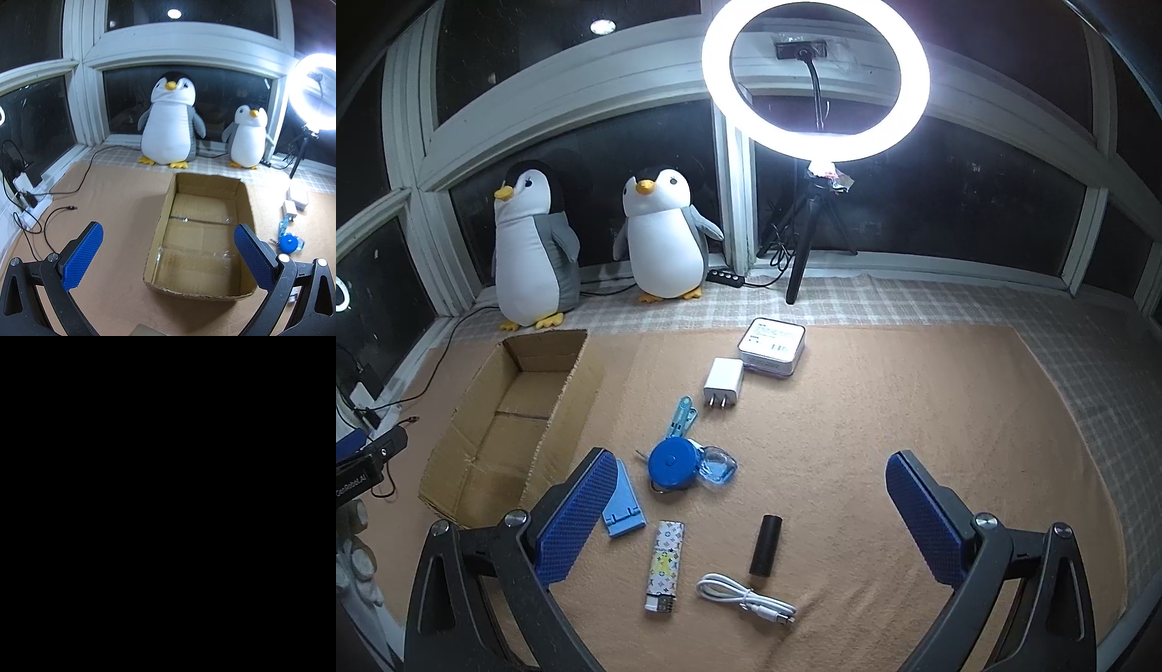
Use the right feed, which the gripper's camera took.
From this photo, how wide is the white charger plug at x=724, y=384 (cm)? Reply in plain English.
The white charger plug at x=724, y=384 measures 3.8 centimetres across.
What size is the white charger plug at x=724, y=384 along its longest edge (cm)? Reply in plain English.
The estimated length of the white charger plug at x=724, y=384 is 5.6 centimetres.
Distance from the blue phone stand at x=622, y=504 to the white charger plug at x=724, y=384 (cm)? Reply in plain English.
The white charger plug at x=724, y=384 and the blue phone stand at x=622, y=504 sit about 15.9 centimetres from each other.
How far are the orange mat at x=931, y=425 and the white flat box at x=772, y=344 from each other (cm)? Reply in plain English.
The distance from the orange mat at x=931, y=425 to the white flat box at x=772, y=344 is 20.3 centimetres.
